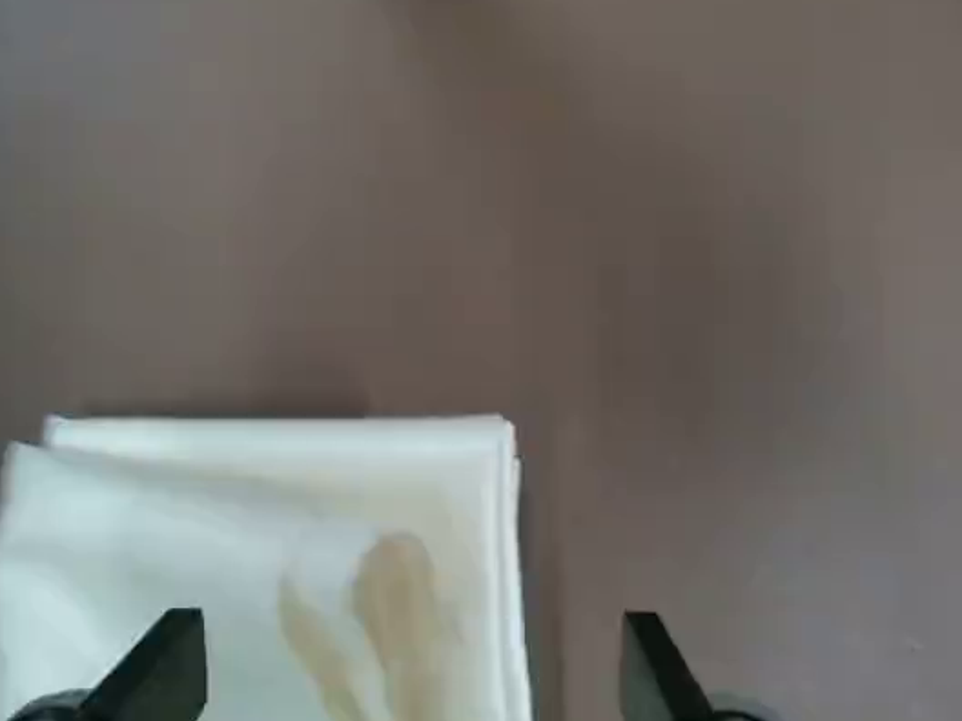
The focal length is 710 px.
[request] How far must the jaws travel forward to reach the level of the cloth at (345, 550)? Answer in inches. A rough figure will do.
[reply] 5 inches
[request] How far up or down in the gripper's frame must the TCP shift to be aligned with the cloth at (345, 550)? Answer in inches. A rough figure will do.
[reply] 1 inch down
